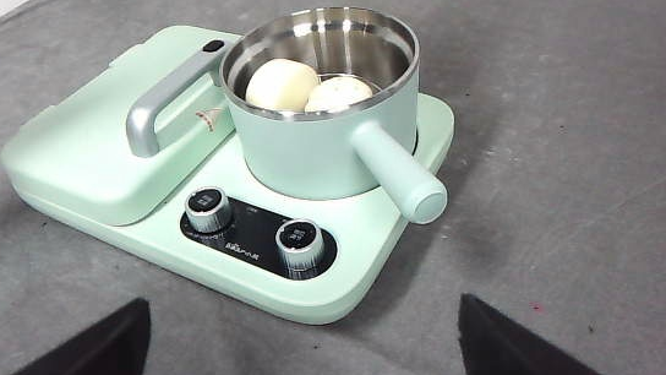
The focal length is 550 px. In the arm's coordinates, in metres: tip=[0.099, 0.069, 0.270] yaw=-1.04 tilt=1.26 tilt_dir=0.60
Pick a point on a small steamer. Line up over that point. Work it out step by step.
Small steamer: pixel (320, 152)
Where the gripper would land: below the picture
Offset right in the picture: about -0.015 m
Offset up in the picture: about 0.248 m
Picture right, in the arm's axes = (cos(yaw), sin(yaw)) = (cos(-1.04), sin(-1.04)) = (0.506, -0.862)
Picture up, in the arm's axes = (-sin(yaw), cos(yaw)) = (0.862, 0.506)
Move = offset right * picture right + offset up * picture up = -0.015 * (0.506, -0.862) + 0.248 * (0.862, 0.506) = (0.206, 0.138) m
Target = tip + move = (0.099, 0.069) + (0.206, 0.138) = (0.305, 0.207) m
Length of the move = sqrt(0.206^2 + 0.138^2) = 0.248 m
Lined up before the move (within 0.02 m)? 0.248 >= 0.02, so no
